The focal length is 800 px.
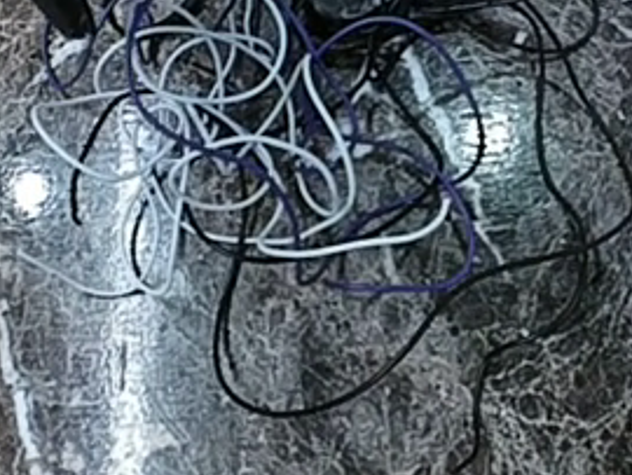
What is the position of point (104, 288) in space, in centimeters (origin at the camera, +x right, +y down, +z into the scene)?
(-7.3, 1.8, 26.9)

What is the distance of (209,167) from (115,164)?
0.036 m

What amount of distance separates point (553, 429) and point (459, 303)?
1.94 inches

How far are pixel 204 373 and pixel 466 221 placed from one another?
0.098 m

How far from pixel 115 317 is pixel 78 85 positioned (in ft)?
0.308

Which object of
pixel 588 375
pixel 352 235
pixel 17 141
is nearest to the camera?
pixel 588 375

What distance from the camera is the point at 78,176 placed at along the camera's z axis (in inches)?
11.22

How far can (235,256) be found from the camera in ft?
0.871

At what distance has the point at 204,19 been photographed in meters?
0.298

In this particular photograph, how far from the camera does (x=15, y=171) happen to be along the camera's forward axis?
290mm

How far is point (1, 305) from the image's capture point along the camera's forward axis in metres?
0.274

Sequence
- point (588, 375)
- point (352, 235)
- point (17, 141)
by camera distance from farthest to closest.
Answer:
point (17, 141), point (352, 235), point (588, 375)

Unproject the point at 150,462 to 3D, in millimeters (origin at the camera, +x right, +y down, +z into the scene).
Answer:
(-53, 72, 248)

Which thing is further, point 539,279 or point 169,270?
point 169,270

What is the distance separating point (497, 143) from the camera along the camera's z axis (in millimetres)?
264

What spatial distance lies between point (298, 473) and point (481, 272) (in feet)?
0.279

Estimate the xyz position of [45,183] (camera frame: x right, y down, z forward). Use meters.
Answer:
(-0.100, -0.019, 0.286)

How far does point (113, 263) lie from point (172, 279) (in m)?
0.023

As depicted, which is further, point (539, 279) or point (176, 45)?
point (176, 45)

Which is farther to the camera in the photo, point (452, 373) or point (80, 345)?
point (80, 345)

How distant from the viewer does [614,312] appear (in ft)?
0.785

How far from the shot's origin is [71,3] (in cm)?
18.8

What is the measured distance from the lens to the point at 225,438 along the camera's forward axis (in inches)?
9.72
